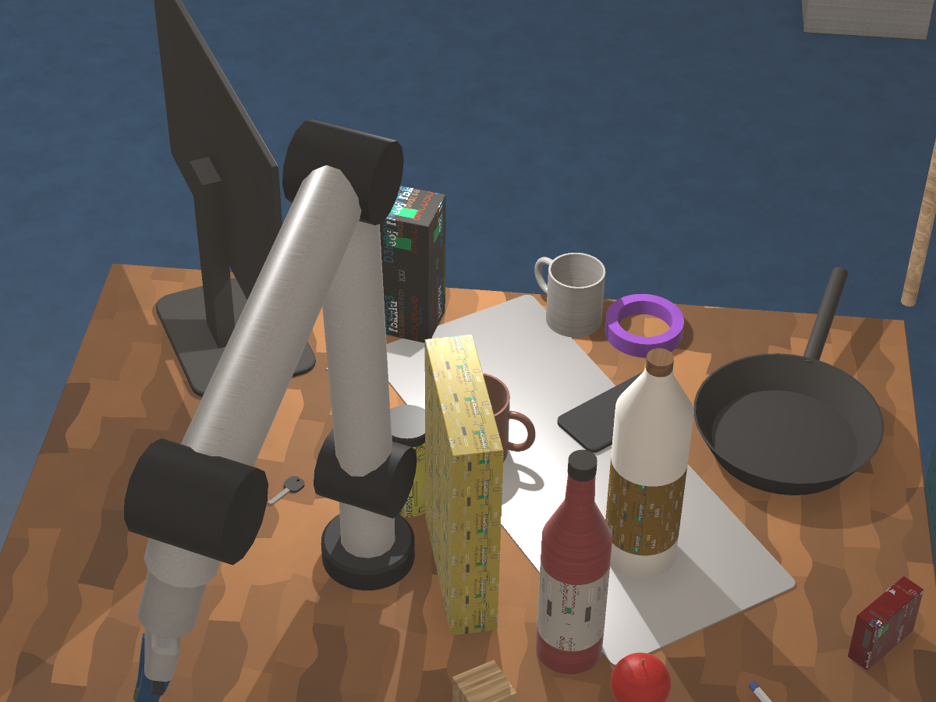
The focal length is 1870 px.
* **est. distance the box at column 462, row 483 to the pan at column 790, row 415:** 0.6 m
* **the box at column 462, row 483-to-pan at column 790, row 415 depth gap:** 0.4 m
* **the bottle at column 649, row 469 camera depth:** 2.1 m
* **camera proximity pixel column 538, row 164 vs pixel column 520, row 570:** pixel column 520, row 570
* **pixel column 749, row 388 z distance from camera:** 2.5 m
* **pixel column 832, row 483 to the bottle at column 649, row 469 straight line:** 0.3 m
* **pixel column 735, row 331 observed depth:** 2.6 m
* **pixel column 180, row 345 distance from viewpoint:** 2.5 m
